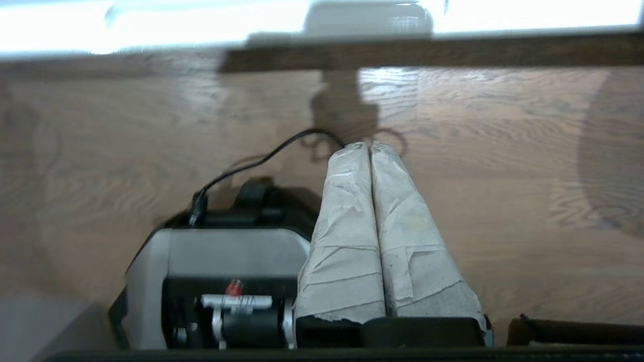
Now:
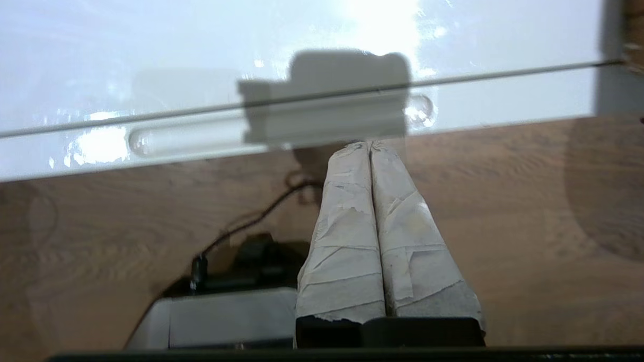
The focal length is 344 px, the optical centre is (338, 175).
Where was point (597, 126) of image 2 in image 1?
[622, 95]
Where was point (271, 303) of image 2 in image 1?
[268, 243]
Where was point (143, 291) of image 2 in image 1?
[146, 221]
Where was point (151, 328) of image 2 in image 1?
[152, 257]
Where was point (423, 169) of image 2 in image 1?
[434, 125]
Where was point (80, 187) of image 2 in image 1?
[85, 115]
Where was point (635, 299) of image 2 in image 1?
[628, 274]
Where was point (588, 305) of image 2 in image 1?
[581, 275]
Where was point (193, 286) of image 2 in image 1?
[193, 220]
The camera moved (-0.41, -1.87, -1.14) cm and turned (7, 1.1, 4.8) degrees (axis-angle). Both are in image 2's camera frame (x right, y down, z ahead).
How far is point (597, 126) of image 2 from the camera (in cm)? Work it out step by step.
Same point in image 1: (622, 95)
Lens distortion: small
With the camera's turn undone = (622, 95) rotated by (-7, -1.1, -4.8) degrees = (599, 117)
Shift in y = 117 − 126 = -9 px, too small to triangulate
Depth by eye ≈ 69.8 cm
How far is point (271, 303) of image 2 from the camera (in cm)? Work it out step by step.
Same point in image 1: (268, 243)
Lens distortion: small
With the camera's turn undone = (268, 243) rotated by (-7, -1.1, -4.8) degrees = (267, 295)
Shift in y = 295 − 303 = -8 px, too small to triangulate
Depth by eye ≈ 54.2 cm
